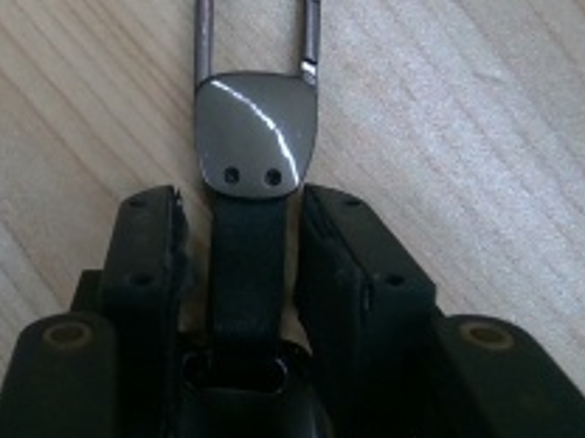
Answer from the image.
(1) dist the surface at (279, 153) to the surface at (57, 7) (cm)? A rough figure will do.
Solution: Roughly 5 centimeters.
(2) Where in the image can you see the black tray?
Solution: I don't see a black tray.
